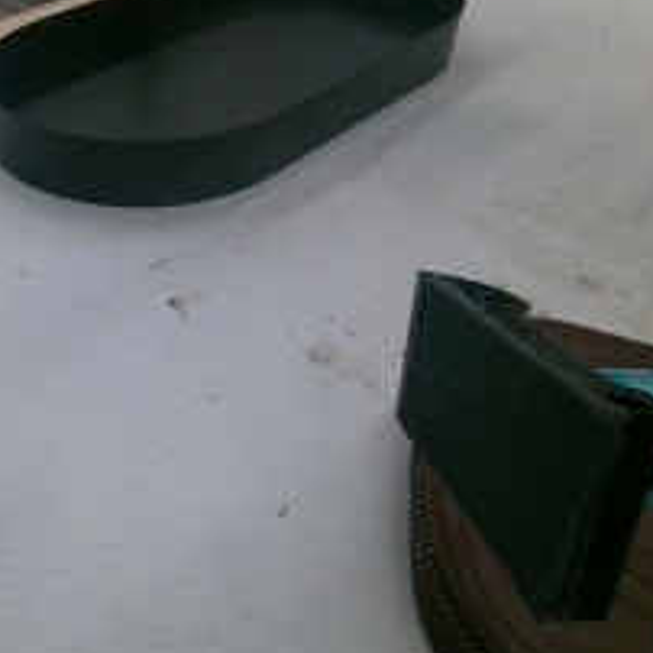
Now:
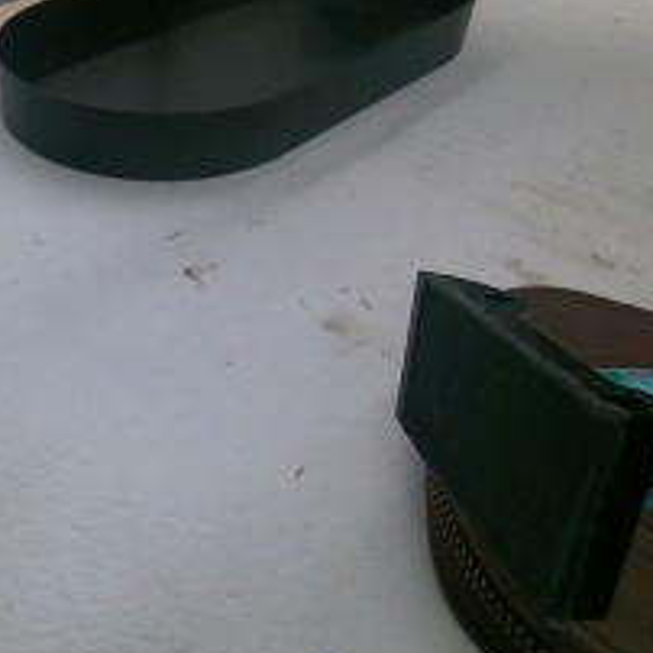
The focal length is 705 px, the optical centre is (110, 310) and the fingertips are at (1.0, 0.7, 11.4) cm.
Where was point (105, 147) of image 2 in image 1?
[90, 172]
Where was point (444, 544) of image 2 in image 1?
[423, 581]
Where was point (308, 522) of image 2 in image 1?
[291, 564]
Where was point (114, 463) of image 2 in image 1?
[97, 506]
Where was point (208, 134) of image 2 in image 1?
[192, 160]
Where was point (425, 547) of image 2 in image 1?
[408, 589]
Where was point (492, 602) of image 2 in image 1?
[467, 640]
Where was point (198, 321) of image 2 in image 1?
[182, 354]
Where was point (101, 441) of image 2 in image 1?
[84, 482]
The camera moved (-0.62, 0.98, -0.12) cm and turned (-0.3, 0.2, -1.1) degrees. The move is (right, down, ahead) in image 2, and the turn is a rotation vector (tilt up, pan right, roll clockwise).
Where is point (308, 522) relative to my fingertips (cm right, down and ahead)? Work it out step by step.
In image 1: (291, 564)
Lens distortion: small
Corrected for the turn = (291, 564) rotated by (0.3, -0.2, 1.1) degrees = (283, 563)
Parallax in y = 563 − 522 = 41 px
Pixels from centre = 563 − 310 = 253 px
Depth = (focal length × move down − pixels from centre × move ahead) / parallax = (705 × 0.98 − 253 × (-0.12)) / 41 = (690.9 − (-30.36)) / 41 = 721.26 / 41 = 17.6 cm
Right of the camera = (x − centre x) × depth / focal length = (308 − 110) × 17.6 / 705 = 4.9 cm
Down from the camera = (y − centre y) × depth / focal length = (522 − 310) × 17.6 / 705 = 5.3 cm
From the fingertips = (right, down, depth) − fingertips = (4.9, 5.3, 17.6) − (1.0, 0.7, 11.4) = (3.9, 4.6, 6.2) cm
Would the fingertips close on that exact spot? no
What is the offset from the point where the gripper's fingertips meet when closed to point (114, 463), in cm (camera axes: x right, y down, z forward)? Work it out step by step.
In image 1: (97, 506)
Lens distortion: small
Corrected for the turn = (97, 506) rotated by (0.3, -0.2, 1.1) degrees = (91, 502)
Parallax in y = 502 − 463 = 39 px
Pixels from centre = 502 − 310 = 192 px
Depth = (focal length × move down − pixels from centre × move ahead) / parallax = (705 × 0.98 − 192 × (-0.12)) / 39 = (690.9 − (-23.04)) / 39 = 713.94 / 39 = 18.3 cm
Right of the camera = (x − centre x) × depth / focal length = (114 − 110) × 18.3 / 705 = 0.1 cm
Down from the camera = (y − centre y) × depth / focal length = (463 − 310) × 18.3 / 705 = 4.0 cm
From the fingertips = (right, down, depth) − fingertips = (0.1, 4.0, 18.3) − (1.0, 0.7, 11.4) = (-0.9, 3.3, 6.9) cm
Would the fingertips close on that exact spot? no
